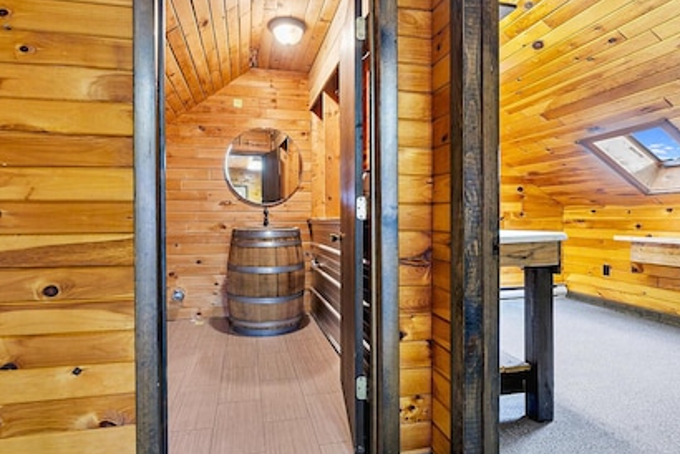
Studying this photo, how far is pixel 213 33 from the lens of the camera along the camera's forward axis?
2.50 m

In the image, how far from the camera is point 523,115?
3400 millimetres

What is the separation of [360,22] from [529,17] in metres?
1.47

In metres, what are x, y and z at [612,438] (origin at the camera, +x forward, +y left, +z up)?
(1.73, -1.12, -0.88)

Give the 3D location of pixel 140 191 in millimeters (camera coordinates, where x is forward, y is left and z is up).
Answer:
(1152, 608, 109)

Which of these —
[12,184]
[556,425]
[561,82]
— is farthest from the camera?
[561,82]

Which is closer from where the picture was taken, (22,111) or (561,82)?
(22,111)

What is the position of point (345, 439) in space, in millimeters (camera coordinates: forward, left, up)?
(1653, -15, -876)

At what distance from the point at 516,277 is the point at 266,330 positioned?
9.94 ft

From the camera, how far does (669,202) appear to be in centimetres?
351

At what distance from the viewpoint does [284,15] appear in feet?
8.24

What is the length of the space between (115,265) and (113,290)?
0.08m

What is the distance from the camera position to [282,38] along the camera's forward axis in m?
2.70

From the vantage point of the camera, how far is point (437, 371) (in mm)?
1421

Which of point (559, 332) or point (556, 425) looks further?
point (559, 332)

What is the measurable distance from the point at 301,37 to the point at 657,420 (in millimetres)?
2960

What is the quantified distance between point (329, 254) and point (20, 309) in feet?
6.71

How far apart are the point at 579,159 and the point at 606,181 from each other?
1.15 ft

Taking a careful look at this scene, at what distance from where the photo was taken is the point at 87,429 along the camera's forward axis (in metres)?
1.15

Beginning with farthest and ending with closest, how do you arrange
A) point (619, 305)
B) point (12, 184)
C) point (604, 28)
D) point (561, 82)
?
point (619, 305)
point (561, 82)
point (604, 28)
point (12, 184)

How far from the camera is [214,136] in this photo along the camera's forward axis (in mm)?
3478

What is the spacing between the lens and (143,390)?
117cm

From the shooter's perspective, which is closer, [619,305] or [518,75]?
[518,75]
